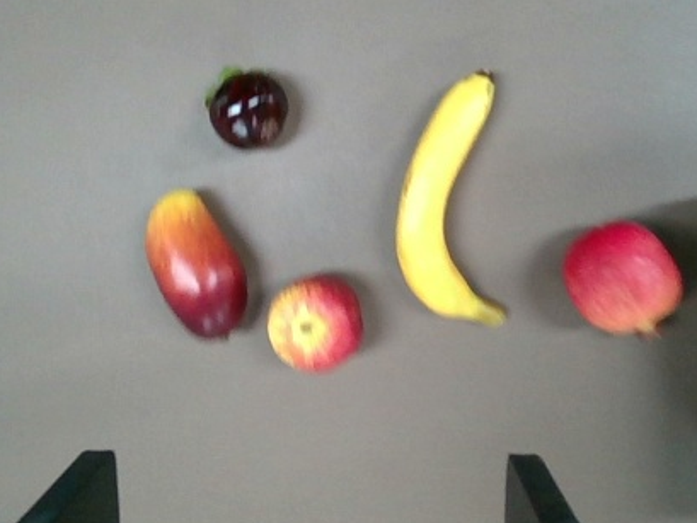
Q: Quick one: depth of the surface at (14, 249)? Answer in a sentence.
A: I'd say 582 millimeters.
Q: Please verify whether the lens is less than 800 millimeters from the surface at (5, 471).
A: yes
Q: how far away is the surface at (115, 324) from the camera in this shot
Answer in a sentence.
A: The surface at (115, 324) sits about 579 millimeters away.
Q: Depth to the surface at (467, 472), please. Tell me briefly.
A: Roughly 551 millimeters from the viewpoint.
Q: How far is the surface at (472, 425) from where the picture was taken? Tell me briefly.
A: Approximately 544 millimeters.
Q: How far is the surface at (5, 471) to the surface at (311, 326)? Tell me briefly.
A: Roughly 348 millimeters.
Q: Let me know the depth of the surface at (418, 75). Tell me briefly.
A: Around 510 millimeters.
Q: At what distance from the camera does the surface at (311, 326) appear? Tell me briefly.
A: Looks like 488 millimeters.
